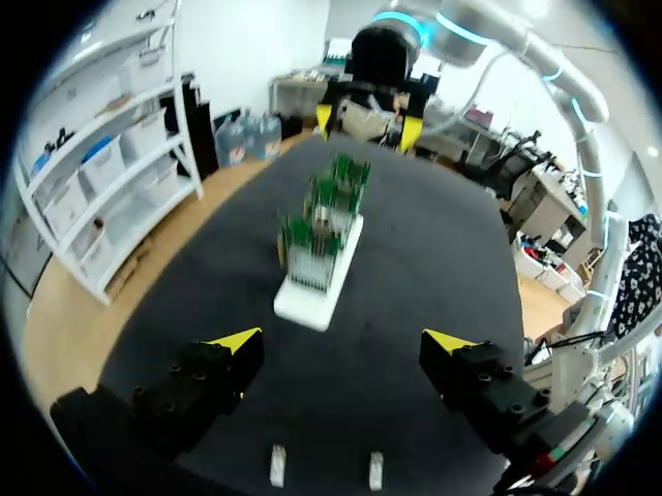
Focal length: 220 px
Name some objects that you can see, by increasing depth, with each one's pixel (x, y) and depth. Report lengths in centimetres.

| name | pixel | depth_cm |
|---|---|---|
| small white block | [298, 303] | 29.6 |
| green circuit board | [347, 172] | 31.0 |
| large water bottle | [230, 145] | 160.0 |
| large water bottle | [251, 124] | 166.7 |
| large water bottle | [267, 146] | 176.9 |

